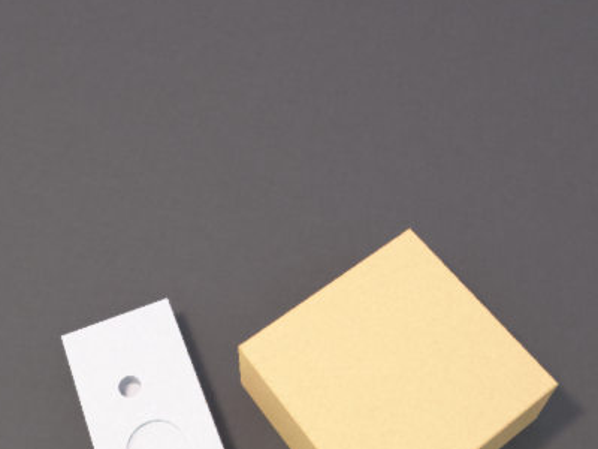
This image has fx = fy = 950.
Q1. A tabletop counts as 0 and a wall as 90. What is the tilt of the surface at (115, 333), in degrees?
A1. 0°

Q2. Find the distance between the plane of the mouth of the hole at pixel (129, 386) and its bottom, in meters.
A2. 0.010 m

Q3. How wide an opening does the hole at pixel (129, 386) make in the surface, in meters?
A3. 0.010 m

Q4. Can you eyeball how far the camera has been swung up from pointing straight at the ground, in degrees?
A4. 30°

